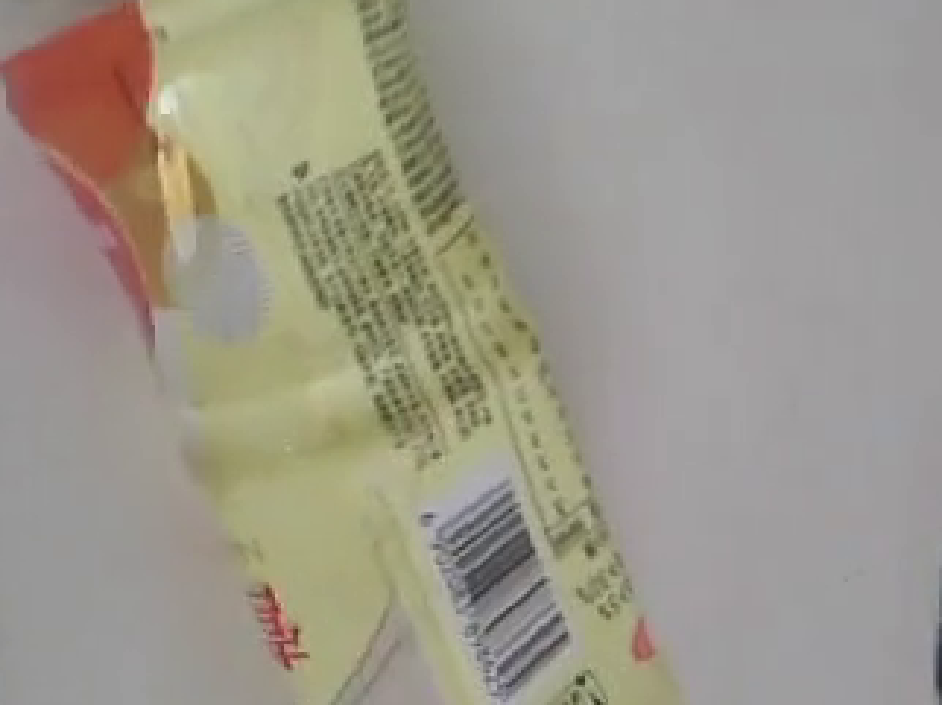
The remaining forward travel before the fingers are even with the bottle near (x=364, y=431) is 8.8 cm.
Measured left/right from the fingertips, the bottle near (x=364, y=431) sits 1.3 cm to the left.
